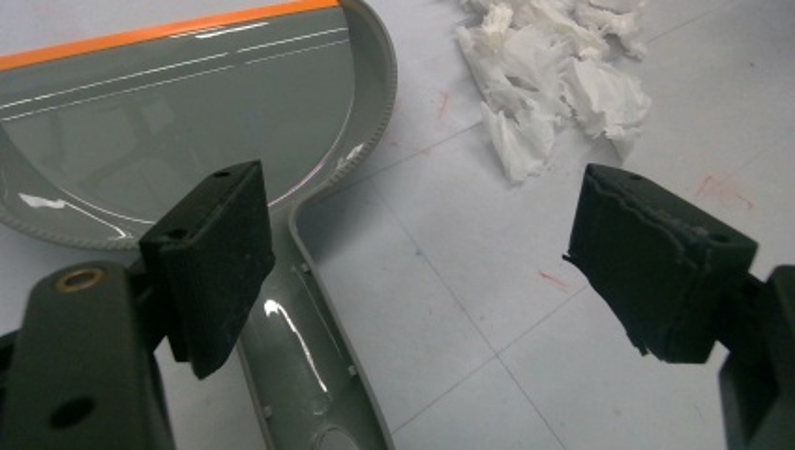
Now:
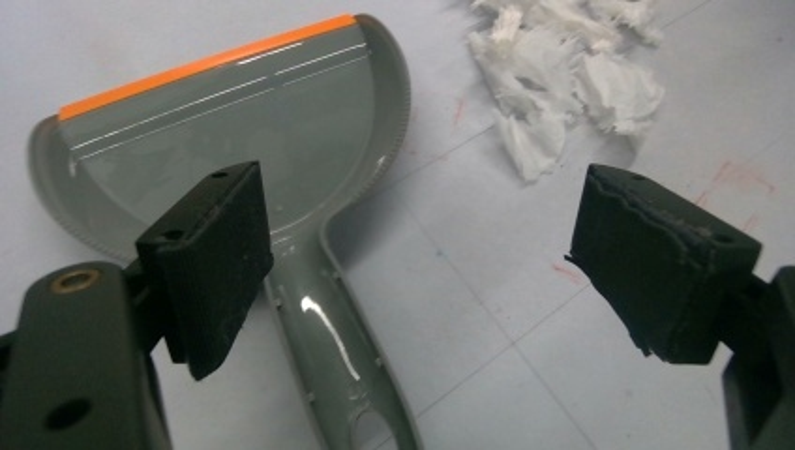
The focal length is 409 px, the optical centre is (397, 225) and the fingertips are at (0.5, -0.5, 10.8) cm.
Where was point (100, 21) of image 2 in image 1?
out of view
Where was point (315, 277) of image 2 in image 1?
[282, 273]
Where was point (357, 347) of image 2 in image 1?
[326, 354]
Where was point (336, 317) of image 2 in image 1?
[303, 319]
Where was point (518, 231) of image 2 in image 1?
[504, 234]
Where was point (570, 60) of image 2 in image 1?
[559, 64]
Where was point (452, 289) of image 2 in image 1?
[432, 293]
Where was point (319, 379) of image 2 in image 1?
[279, 391]
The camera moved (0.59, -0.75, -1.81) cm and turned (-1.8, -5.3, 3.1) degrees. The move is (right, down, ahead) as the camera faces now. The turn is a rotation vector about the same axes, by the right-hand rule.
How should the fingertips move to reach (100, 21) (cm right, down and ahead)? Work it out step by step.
Match in image 1: out of view, so can't triangulate
Depth ≈ 24.8 cm
Right of the camera ≈ -18.3 cm
Down from the camera ≈ -12.5 cm
From the fingertips = (right, down, depth) - fingertips = (-18.3, -12.5, 24.8) - (0.5, -0.5, 10.8) = (-18.8, -12.0, 14.0) cm
Would the fingertips close on that exact spot? no
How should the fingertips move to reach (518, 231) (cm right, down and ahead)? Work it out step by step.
Match in image 1: (504, 234)
Lens distortion: small
Corrected for the turn = (504, 234) rotated by (1.8, 5.3, -3.1) degrees = (546, 214)
Shift in x = 546 - 518 = 28 px
Pixels from centre = 546 - 397 = 149 px
Depth = (focal length × move right - pixels from centre × move ahead) / shift = (409 × 0.59 - 149 × (-1.81)) / 28 = (241.31 - (-269.69)) / 28 = 511 / 28 = 18.2 cm
Right of the camera = (x - centre x) × depth / focal length = (518 - 397) × 18.2 / 409 = 5.4 cm
Down from the camera = (y - centre y) × depth / focal length = (231 - 225) × 18.2 / 409 = 0.3 cm
From the fingertips = (right, down, depth) - fingertips = (5.4, 0.3, 18.2) - (0.5, -0.5, 10.8) = (4.9, 0.8, 7.4) cm
Would the fingertips close on that exact spot? no
